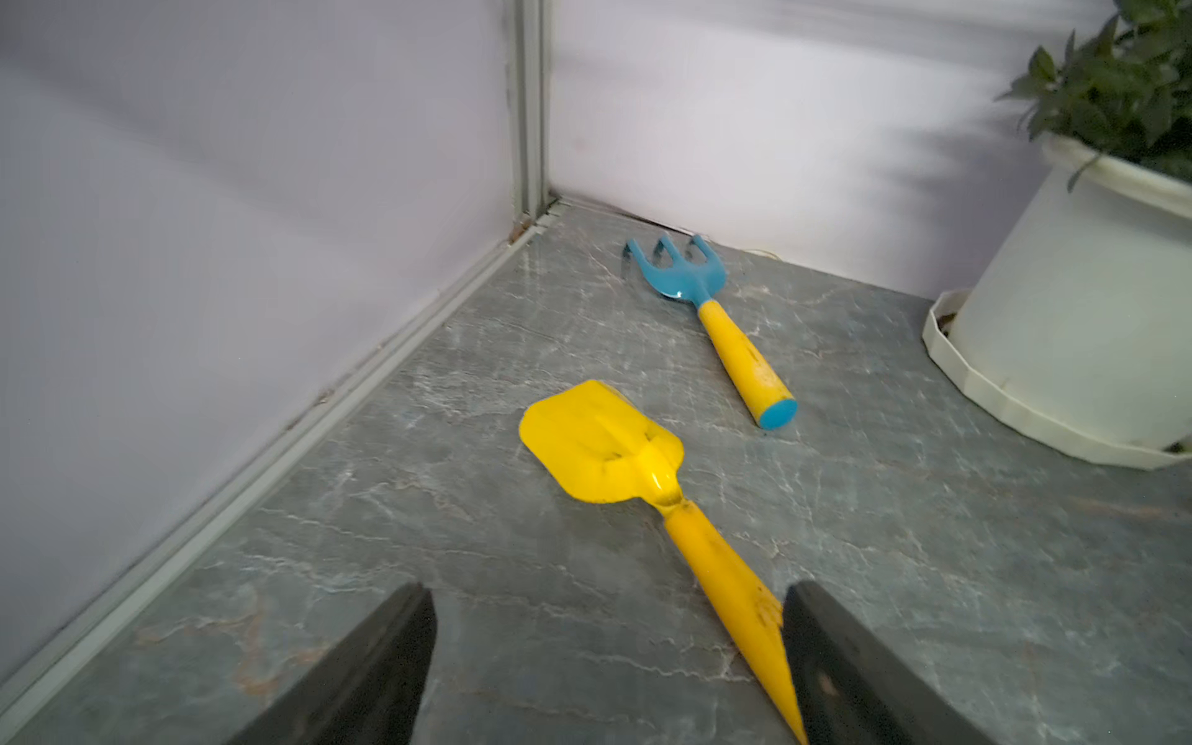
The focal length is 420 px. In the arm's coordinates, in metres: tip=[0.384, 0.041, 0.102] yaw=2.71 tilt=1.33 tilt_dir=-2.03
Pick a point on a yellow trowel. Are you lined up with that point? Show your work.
Yellow trowel: pixel (600, 444)
Going straight down, the gripper lands at: (578, 710)
Offset right in the image ≈ 0.007 m
Offset up in the image ≈ 0.096 m
Image right, in the arm's axes = (cos(yaw), sin(yaw)) = (cos(2.71), sin(2.71)) = (-0.908, 0.418)
Image up, in the arm's axes = (-sin(yaw), cos(yaw)) = (-0.418, -0.908)
Move = offset right * image right + offset up * image up = 0.007 * (-0.908, 0.418) + 0.096 * (-0.418, -0.908) = (-0.046, -0.084) m
Target = tip + move = (0.384, 0.041) + (-0.046, -0.084) = (0.338, -0.043) m
Distance to move = sqrt((-0.046)^2 + (-0.084)^2) = 0.096 m
Lined up (within 0.02 m)? 0.096 >= 0.02, so no
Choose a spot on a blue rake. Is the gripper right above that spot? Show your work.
Blue rake: pixel (683, 277)
Going straight down, the gripper lands at: (578, 710)
Offset right in the image ≈ 0.072 m
Offset up in the image ≈ 0.255 m
Image right, in the arm's axes = (cos(yaw), sin(yaw)) = (cos(2.71), sin(2.71)) = (-0.908, 0.418)
Image up, in the arm's axes = (-sin(yaw), cos(yaw)) = (-0.418, -0.908)
Move = offset right * image right + offset up * image up = 0.072 * (-0.908, 0.418) + 0.255 * (-0.418, -0.908) = (-0.172, -0.201) m
Target = tip + move = (0.384, 0.041) + (-0.172, -0.201) = (0.212, -0.160) m
Distance to move = sqrt((-0.172)^2 + (-0.201)^2) = 0.265 m
Lined up (within 0.02 m)? 0.265 >= 0.02, so no
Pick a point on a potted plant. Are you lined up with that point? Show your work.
Potted plant: pixel (1064, 336)
Going straight down, the gripper lands at: (578, 710)
Offset right in the image ≈ 0.272 m
Offset up in the image ≈ 0.154 m
Image right, in the arm's axes = (cos(yaw), sin(yaw)) = (cos(2.71), sin(2.71)) = (-0.908, 0.418)
Image up, in the arm's axes = (-sin(yaw), cos(yaw)) = (-0.418, -0.908)
Move = offset right * image right + offset up * image up = 0.272 * (-0.908, 0.418) + 0.154 * (-0.418, -0.908) = (-0.311, -0.026) m
Target = tip + move = (0.384, 0.041) + (-0.311, -0.026) = (0.073, 0.015) m
Distance to move = sqrt((-0.311)^2 + (-0.026)^2) = 0.312 m
Lined up (within 0.02 m)? 0.312 >= 0.02, so no
